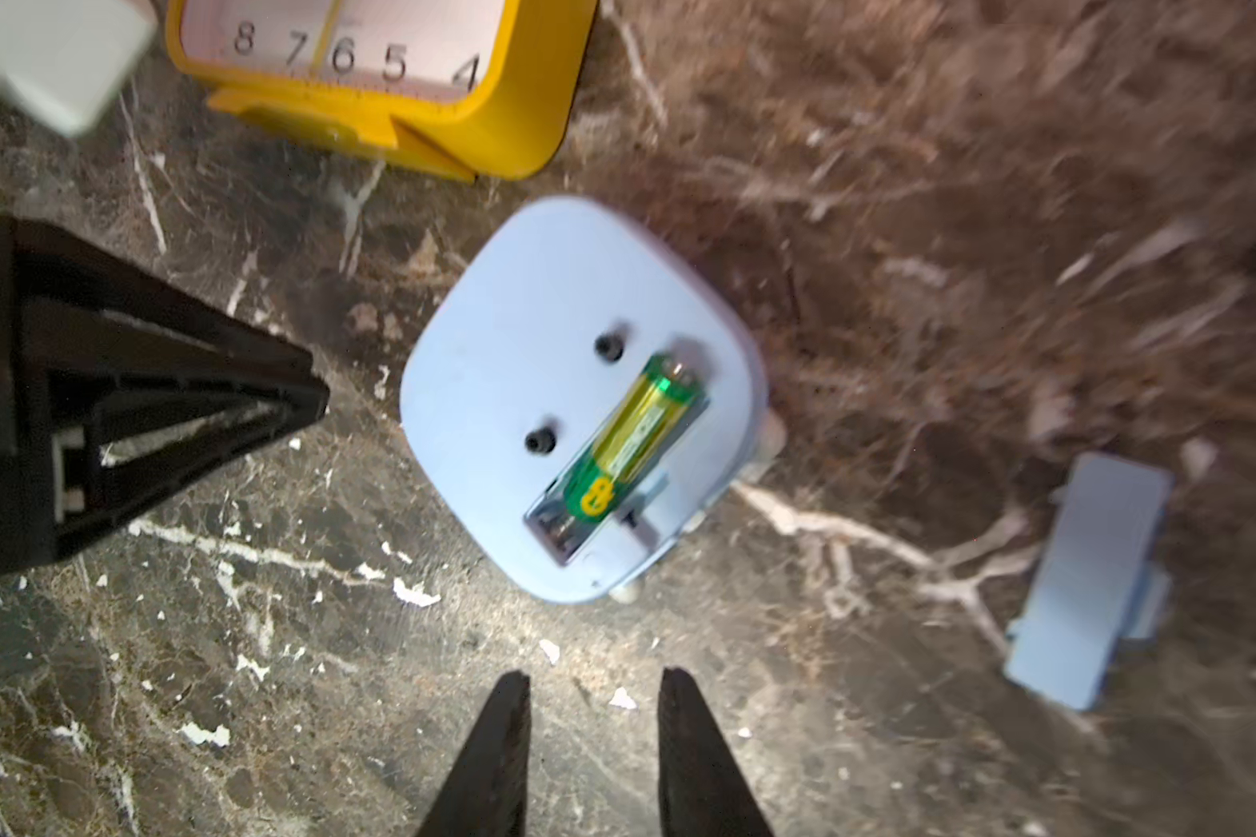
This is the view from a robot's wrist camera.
Input: Please report the distance between the lens and the pale blue alarm at (x=558, y=392). Measure in inches. Just the number.
Output: 5.7
Input: What width must the gripper clear to close on the pale blue alarm at (x=558, y=392) (inches)? Just the number.
Output: 3.6
Input: Which is the far one, the yellow clock at (x=532, y=62) or the green-and-gold battery at (x=624, y=443)?
Output: yellow clock
